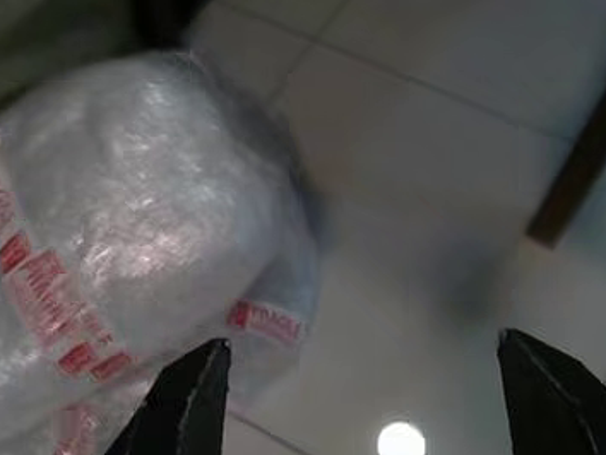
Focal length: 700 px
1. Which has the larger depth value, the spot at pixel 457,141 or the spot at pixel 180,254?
The spot at pixel 457,141
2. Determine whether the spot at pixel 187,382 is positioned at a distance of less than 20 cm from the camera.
Yes
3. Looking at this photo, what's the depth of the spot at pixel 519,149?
93.7 cm
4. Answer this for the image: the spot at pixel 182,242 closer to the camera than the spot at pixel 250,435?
Yes
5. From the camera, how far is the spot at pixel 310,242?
84.4 cm
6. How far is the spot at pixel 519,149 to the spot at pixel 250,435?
51.1 cm
